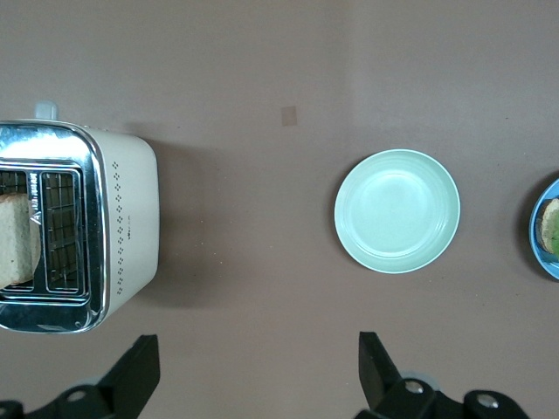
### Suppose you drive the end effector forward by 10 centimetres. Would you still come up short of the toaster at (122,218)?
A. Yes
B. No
A

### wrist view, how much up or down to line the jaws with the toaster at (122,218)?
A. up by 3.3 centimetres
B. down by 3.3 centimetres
A

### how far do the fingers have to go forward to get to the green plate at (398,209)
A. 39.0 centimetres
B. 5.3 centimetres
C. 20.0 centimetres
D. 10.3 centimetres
A

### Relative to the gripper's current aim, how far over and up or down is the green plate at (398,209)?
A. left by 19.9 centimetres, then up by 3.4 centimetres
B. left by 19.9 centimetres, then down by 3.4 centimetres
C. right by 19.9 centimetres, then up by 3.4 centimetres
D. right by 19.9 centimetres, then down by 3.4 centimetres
C

